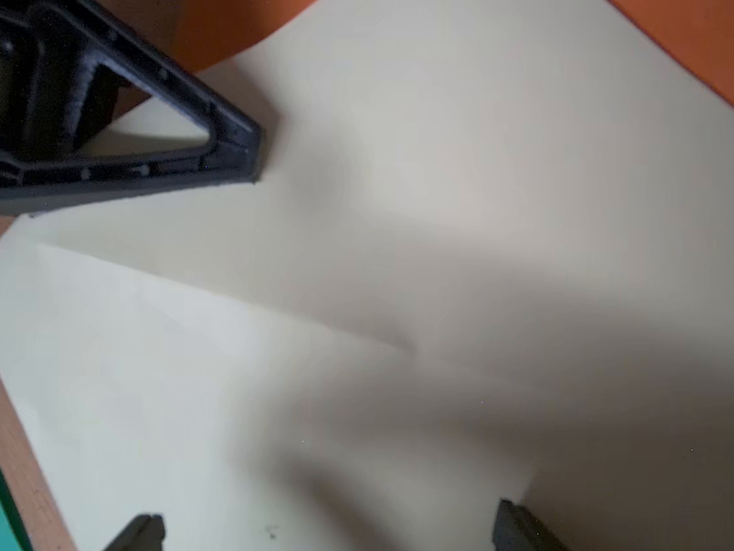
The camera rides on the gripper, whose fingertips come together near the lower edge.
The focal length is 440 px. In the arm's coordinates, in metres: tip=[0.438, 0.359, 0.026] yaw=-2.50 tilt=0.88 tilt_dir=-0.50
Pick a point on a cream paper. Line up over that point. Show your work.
Cream paper: at (432, 164)
Where the gripper would land: (356, 521)
Gap right in the image ≈ 0.026 m
Gap up in the image ≈ 0.085 m
Image right, in the arm's axes = (cos(yaw), sin(yaw)) = (cos(-2.50), sin(-2.50)) = (-0.801, -0.598)
Image up, in the arm's axes = (-sin(yaw), cos(yaw)) = (0.598, -0.801)
Move = gap right · image right + gap up · image up = 0.026 · (-0.801, -0.598) + 0.085 · (0.598, -0.801) = (0.030, -0.084) m
Goal = tip + move = (0.438, 0.359) + (0.030, -0.084) = (0.468, 0.275) m
Distance to move = √(0.030² + (-0.084)²) = 0.089 m
Lined up to begin with (within 0.02 m)? 0.089 ≥ 0.02, so no
